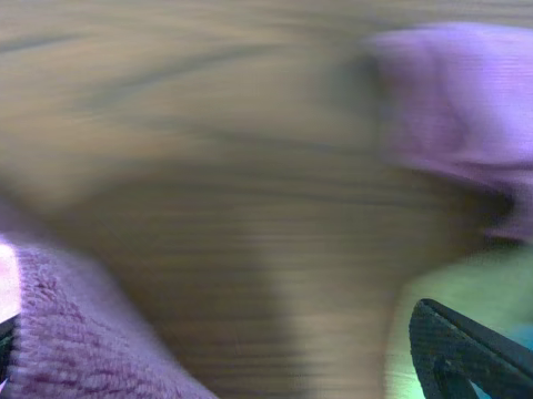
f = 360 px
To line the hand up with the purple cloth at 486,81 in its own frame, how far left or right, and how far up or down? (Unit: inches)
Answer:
The sideways and vertical offset from the gripper's axis to the purple cloth at 486,81 is 4.9 in to the right and 2.0 in up.
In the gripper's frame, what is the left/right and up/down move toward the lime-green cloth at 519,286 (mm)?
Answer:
It's 128 mm to the right and 31 mm down in the gripper's frame.
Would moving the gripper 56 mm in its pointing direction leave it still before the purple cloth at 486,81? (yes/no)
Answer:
Yes.
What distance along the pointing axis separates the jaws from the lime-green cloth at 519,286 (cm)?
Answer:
Approximately 5.8 cm.
